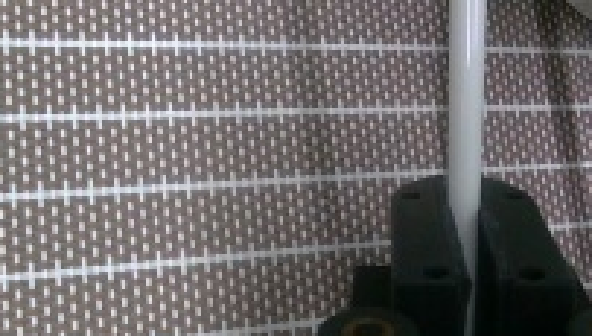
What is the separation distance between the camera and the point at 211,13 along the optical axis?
0.394ft

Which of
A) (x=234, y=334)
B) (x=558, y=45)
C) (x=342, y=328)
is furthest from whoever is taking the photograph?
(x=558, y=45)

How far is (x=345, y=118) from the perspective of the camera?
0.12m

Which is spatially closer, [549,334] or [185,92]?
[549,334]

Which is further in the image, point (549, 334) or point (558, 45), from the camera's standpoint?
point (558, 45)

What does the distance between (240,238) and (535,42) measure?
0.07 meters

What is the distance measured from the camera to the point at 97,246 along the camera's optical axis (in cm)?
10.8

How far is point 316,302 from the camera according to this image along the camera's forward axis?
0.369 feet

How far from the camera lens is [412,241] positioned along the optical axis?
80 mm

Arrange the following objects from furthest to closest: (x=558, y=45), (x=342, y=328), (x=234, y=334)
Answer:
1. (x=558, y=45)
2. (x=234, y=334)
3. (x=342, y=328)

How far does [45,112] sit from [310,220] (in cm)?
4.7

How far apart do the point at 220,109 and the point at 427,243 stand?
5.2cm

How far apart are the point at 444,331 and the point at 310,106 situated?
0.06 meters

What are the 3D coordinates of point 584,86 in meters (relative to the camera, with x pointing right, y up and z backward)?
(0.063, 0.018, -0.132)

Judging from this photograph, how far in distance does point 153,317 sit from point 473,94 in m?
0.06

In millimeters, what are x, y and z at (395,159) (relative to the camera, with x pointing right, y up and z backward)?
(19, 2, -121)

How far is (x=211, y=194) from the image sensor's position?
0.11 m

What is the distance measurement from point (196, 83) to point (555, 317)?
2.93 inches

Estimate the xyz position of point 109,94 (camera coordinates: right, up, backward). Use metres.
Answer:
(-0.031, 0.012, -0.114)

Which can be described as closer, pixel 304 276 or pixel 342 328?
pixel 342 328

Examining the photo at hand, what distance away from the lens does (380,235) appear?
117 millimetres

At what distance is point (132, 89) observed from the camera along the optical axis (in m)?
0.12

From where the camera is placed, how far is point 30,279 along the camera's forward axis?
105mm
